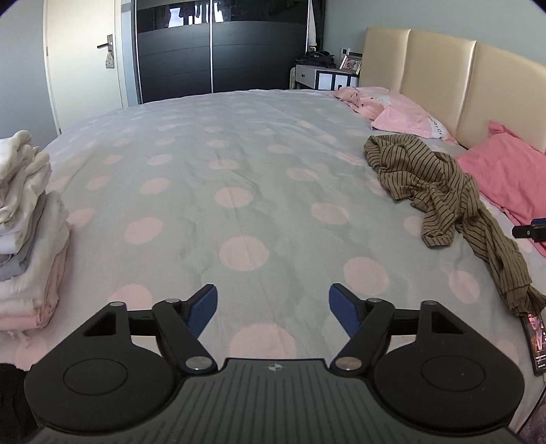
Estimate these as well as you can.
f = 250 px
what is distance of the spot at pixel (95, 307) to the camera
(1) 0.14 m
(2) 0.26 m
(2) 0.26 m
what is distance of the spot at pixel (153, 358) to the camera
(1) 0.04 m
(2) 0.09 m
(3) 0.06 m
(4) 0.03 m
(3) 0.06 m
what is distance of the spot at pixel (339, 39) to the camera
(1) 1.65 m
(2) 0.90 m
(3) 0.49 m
(1) 1.65 m
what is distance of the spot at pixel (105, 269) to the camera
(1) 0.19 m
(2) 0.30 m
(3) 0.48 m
(2) 0.30 m
